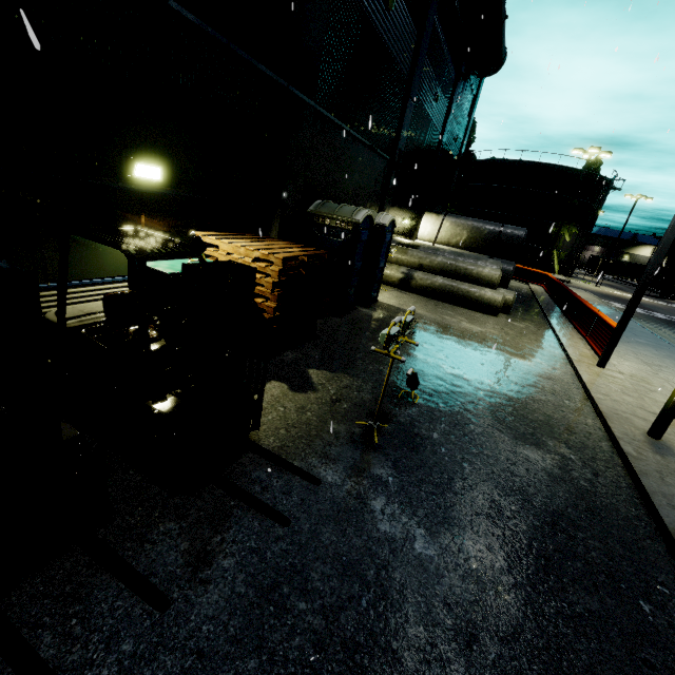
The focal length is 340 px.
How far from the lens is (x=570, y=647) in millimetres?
2748

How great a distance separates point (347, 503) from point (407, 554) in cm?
75

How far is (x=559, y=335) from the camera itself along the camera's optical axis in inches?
480

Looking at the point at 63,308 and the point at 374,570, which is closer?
the point at 374,570

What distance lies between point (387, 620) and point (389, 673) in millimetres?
328

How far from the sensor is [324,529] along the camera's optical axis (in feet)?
10.8

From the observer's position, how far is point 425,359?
7988 millimetres

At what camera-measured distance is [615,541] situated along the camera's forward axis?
388 cm

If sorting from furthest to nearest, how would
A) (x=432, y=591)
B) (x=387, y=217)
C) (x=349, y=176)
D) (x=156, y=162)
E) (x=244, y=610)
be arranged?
(x=349, y=176)
(x=387, y=217)
(x=156, y=162)
(x=432, y=591)
(x=244, y=610)

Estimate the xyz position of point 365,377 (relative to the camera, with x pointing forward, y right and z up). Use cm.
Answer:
(652, 54, -76)

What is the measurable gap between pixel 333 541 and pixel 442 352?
6.24 m

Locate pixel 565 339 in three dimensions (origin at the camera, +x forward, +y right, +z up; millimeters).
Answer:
(11938, 8076, -56)

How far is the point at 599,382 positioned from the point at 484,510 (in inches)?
261

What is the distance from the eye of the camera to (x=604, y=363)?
373 inches

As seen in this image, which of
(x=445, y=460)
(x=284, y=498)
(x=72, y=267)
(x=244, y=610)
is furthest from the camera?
(x=72, y=267)

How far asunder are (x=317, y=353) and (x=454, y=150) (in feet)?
82.5

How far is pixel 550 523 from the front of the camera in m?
3.95

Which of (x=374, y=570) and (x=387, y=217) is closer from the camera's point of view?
(x=374, y=570)

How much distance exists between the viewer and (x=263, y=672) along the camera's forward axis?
2.24m

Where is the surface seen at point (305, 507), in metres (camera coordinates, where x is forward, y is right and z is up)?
(3.50, -0.33, -1.76)

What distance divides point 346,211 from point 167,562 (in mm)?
8281

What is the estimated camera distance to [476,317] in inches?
509

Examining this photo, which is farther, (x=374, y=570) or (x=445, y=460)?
(x=445, y=460)
